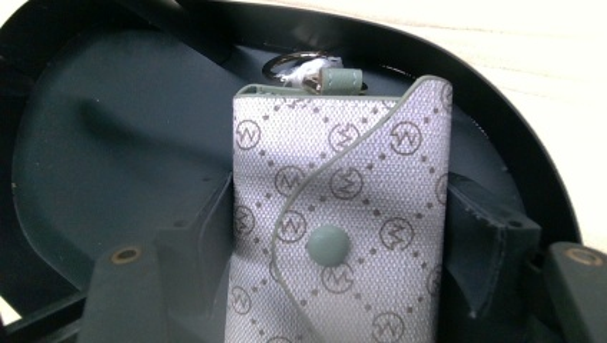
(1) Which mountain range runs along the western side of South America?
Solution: The Andes run along the western side of South America.
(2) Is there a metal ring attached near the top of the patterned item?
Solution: Yes, there is.
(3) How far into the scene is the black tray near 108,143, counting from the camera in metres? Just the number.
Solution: 0.171
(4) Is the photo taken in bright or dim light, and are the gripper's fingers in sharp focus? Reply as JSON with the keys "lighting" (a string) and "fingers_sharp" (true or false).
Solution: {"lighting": "bright", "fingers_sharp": false}
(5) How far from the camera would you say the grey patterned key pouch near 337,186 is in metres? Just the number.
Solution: 0.080
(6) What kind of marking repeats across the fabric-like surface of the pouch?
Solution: Circled letter-like symbols and dotted lines
